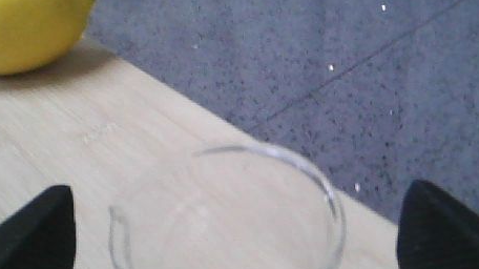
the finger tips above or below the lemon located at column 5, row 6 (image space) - Below.
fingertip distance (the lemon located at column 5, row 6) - 18.2 centimeters.
